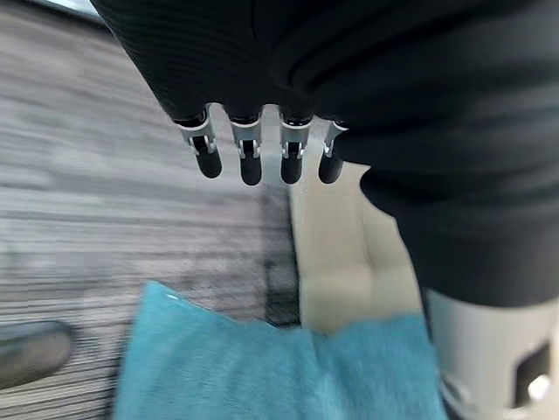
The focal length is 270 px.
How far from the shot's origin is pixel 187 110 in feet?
0.34

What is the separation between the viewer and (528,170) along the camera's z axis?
48mm

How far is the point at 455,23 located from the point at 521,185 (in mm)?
30

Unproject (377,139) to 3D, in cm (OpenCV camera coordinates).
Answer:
(2.1, -1.9, 6.2)

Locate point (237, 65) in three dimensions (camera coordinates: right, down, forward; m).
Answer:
(-0.013, -0.044, 0.075)

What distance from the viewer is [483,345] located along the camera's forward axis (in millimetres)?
69

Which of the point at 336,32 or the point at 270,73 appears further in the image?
the point at 270,73

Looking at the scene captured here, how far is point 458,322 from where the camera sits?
2.79 inches

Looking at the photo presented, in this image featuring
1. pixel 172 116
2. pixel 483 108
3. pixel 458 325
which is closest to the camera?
pixel 483 108

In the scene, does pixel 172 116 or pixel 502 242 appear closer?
pixel 502 242

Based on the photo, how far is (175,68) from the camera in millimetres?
78

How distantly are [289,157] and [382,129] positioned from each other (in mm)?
123

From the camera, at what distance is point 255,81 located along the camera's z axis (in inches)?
3.25

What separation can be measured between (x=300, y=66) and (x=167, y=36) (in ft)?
0.11

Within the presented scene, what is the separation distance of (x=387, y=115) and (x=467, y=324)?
0.181 ft

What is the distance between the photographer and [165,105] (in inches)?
3.92

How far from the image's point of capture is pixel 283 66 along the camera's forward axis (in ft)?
0.21

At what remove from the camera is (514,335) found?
65 mm

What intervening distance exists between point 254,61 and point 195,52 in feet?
0.05

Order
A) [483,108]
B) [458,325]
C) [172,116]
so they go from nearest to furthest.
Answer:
1. [483,108]
2. [458,325]
3. [172,116]

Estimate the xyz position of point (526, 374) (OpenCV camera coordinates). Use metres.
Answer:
(0.061, 0.038, 0.069)

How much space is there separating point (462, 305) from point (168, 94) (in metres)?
0.11
